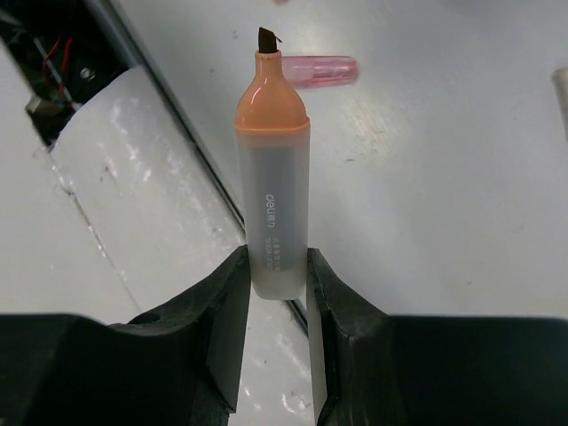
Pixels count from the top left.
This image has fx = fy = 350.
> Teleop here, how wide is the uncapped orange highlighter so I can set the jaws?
about 2.3 centimetres
